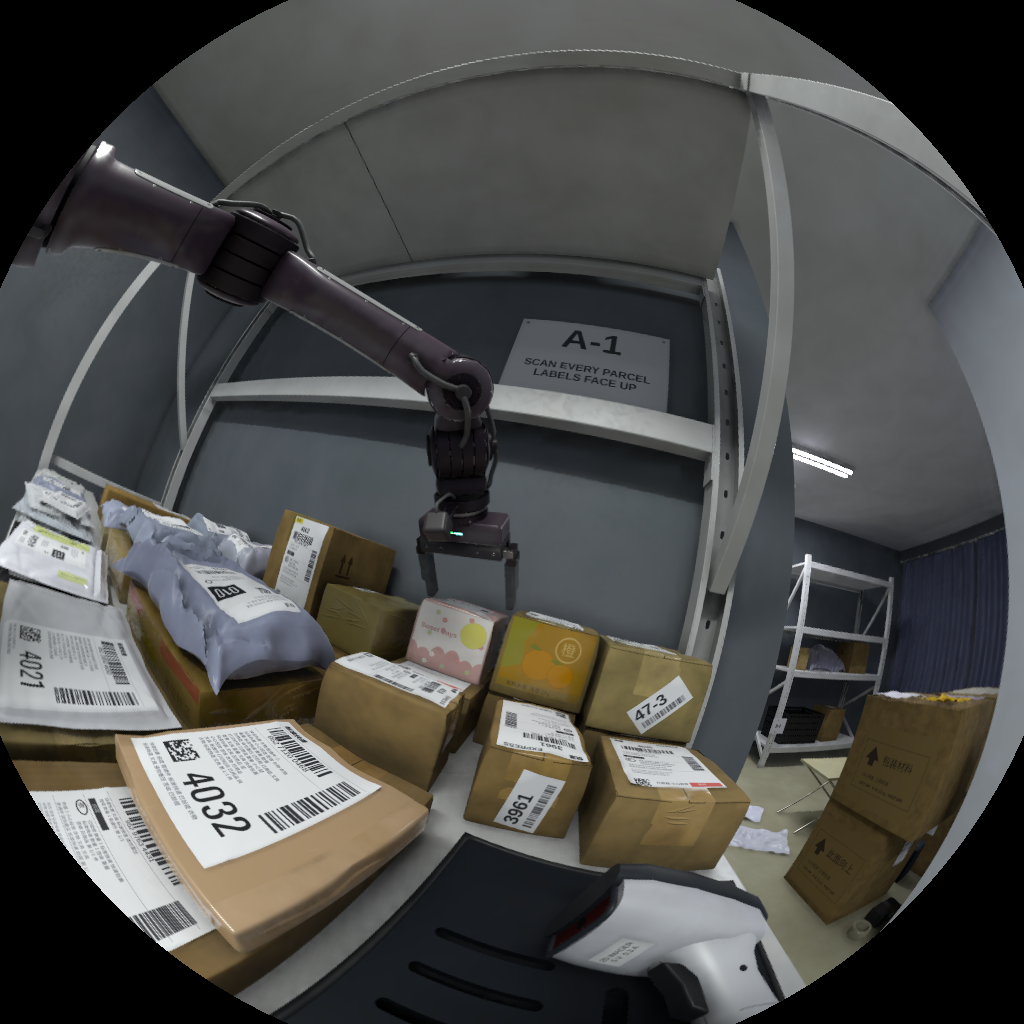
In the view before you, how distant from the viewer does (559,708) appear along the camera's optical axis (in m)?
0.35

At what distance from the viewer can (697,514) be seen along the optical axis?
0.55 meters

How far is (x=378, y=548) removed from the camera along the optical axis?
54.1cm

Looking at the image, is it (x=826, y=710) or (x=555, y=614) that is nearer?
(x=555, y=614)

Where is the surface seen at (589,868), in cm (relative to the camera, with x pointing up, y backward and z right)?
(-27.4, -14.9, 6.0)

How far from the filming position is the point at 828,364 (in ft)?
3.88

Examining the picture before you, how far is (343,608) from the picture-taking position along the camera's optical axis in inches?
15.68

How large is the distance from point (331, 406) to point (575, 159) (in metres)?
0.85

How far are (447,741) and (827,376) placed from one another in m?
2.41

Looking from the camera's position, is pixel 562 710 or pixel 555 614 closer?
pixel 562 710

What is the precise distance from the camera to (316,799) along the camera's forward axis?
0.361 feet

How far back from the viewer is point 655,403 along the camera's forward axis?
24.38 inches

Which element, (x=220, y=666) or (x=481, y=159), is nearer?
(x=220, y=666)

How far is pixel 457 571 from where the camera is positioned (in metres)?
0.60

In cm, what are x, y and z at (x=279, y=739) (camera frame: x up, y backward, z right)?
(-14.8, -14.6, -15.1)

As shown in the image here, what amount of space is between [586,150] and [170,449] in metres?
1.93

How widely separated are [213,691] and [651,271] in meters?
1.06

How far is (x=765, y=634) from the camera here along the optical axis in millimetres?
461

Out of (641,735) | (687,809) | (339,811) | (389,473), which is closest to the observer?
(339,811)

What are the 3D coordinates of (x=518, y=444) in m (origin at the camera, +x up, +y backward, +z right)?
(0.131, -0.647, 0.013)

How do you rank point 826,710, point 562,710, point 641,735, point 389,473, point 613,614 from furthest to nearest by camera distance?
point 826,710, point 389,473, point 613,614, point 562,710, point 641,735

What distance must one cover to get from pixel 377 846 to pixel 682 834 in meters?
0.22

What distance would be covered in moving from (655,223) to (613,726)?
3.121ft
